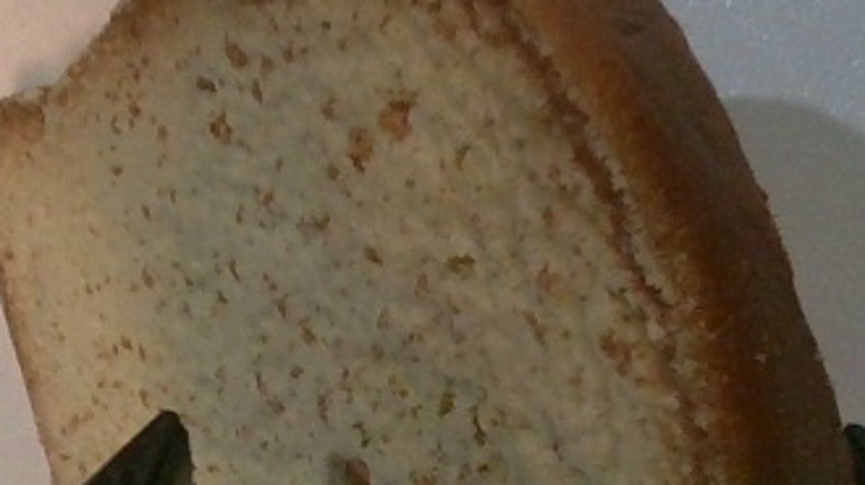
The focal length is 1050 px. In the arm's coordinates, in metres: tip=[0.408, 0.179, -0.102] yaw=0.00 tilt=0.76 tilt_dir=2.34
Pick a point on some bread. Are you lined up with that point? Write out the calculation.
Bread: pixel (415, 368)
Spot straight below the gripper: (496, 455)
Offset right in the image ~ -0.007 m
Offset up in the image ~ 0.008 m
Image right, in the arm's axes = (cos(yaw), sin(yaw)) = (cos(0.00), sin(0.00)) = (1.000, 0.000)
Image up, in the arm's axes = (-sin(yaw), cos(yaw)) = (0.000, 1.000)
Move = offset right * image right + offset up * image up = -0.007 * (1.000, 0.000) + 0.008 * (0.000, 1.000) = (-0.007, 0.008) m
New position = tip + move = (0.408, 0.179) + (-0.007, 0.008) = (0.401, 0.187) m
Distance to move = sqrt((-0.007)**2 + 0.008**2) = 0.011 m
Lined up (within 0.02 m)? 0.011 < 0.02, so yes
